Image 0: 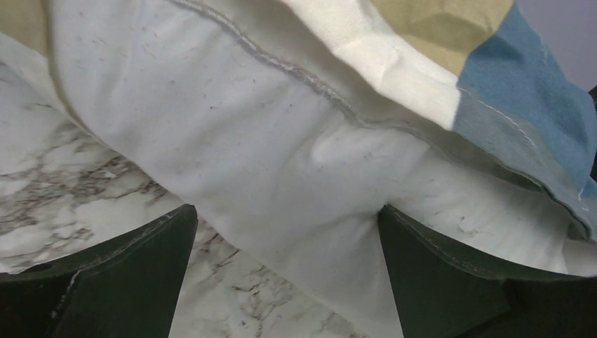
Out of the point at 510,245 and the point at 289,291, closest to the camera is the point at 510,245.
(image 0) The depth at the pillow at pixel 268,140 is 5 inches.
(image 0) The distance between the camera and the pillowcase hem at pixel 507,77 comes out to 5 inches.
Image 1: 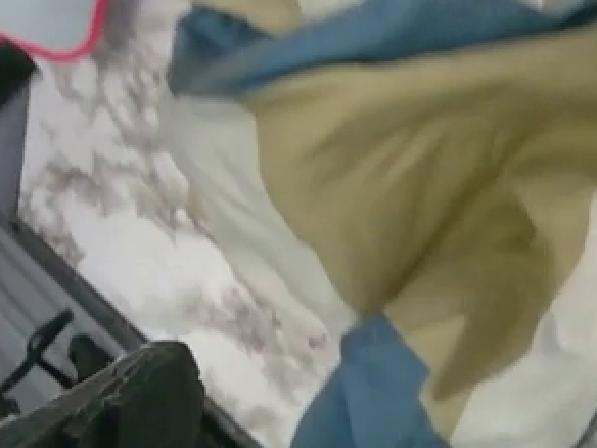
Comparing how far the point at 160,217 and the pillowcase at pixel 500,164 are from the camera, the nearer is the pillowcase at pixel 500,164.
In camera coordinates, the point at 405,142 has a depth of 11 inches.
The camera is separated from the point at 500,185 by 11 inches.
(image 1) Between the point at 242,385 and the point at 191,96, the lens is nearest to the point at 191,96.
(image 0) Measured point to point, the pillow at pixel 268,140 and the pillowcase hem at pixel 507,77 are 4 inches apart.
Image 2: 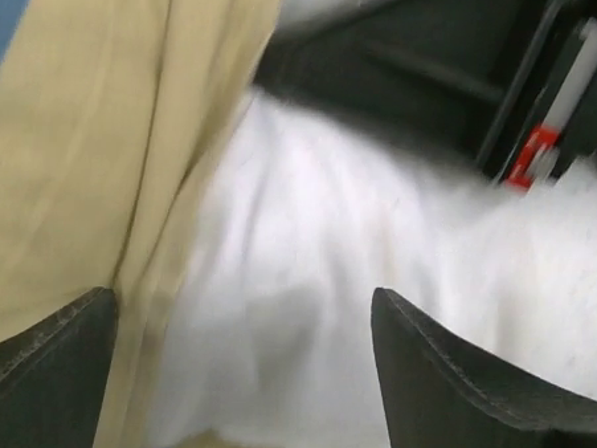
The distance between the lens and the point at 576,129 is 6 inches.
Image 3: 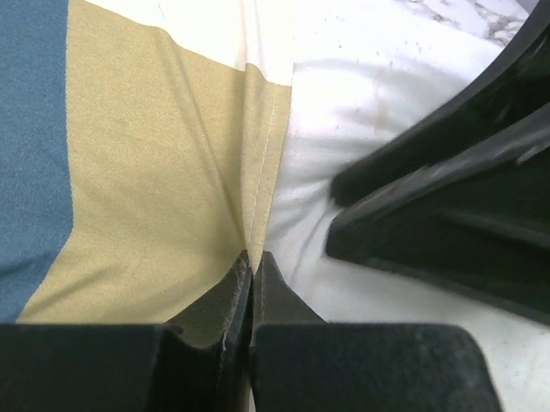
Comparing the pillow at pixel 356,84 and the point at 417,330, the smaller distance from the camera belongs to the point at 417,330.
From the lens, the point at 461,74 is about 7 inches away.
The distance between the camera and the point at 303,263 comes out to 6 inches.
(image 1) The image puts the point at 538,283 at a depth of 9 inches.
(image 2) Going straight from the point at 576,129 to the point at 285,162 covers 3 inches.
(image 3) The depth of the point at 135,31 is 7 inches.
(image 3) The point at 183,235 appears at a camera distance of 6 inches.
